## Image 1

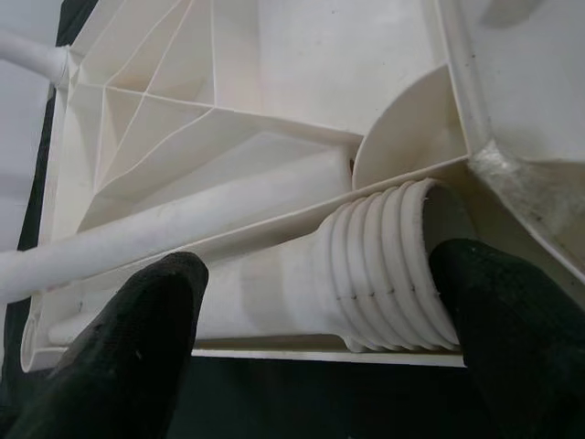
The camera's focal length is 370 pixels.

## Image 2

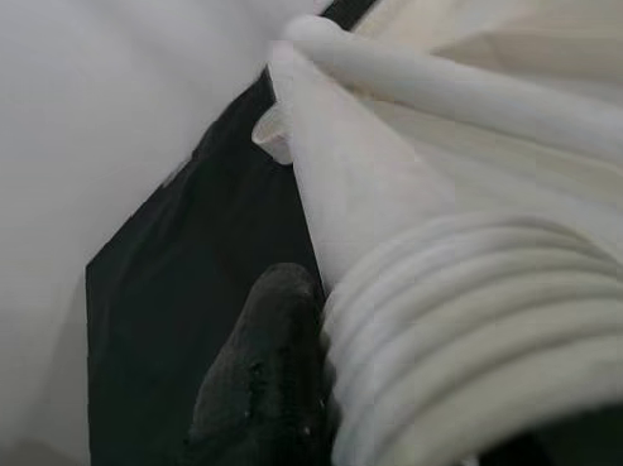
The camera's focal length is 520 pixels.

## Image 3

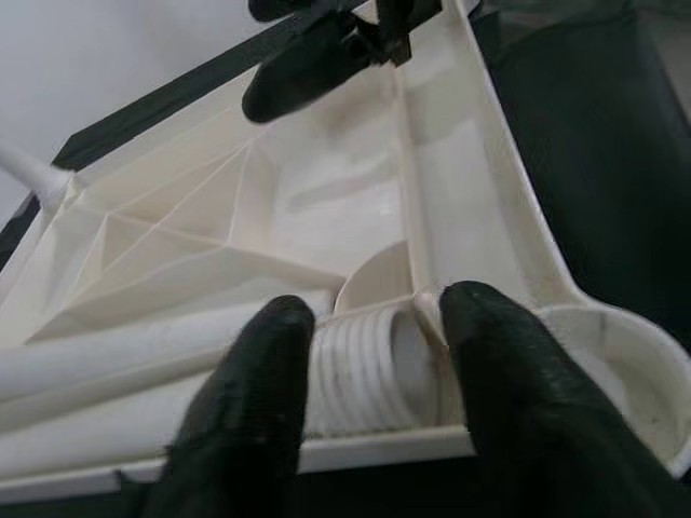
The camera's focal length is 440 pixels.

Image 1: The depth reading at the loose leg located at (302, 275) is 11.1cm.
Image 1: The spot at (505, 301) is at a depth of 6.7cm.
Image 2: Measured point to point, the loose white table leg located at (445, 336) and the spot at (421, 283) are 1.0cm apart.
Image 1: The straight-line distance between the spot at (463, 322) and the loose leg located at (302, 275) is 4.7cm.
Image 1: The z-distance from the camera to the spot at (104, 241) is 18.5cm.
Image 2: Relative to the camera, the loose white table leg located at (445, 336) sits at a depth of 7.6cm.
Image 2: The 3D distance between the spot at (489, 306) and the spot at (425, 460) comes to 2.4cm.
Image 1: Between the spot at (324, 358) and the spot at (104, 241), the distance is 13.0cm.
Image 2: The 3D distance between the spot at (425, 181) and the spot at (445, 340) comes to 3.2cm.
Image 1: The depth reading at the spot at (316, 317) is 10.8cm.
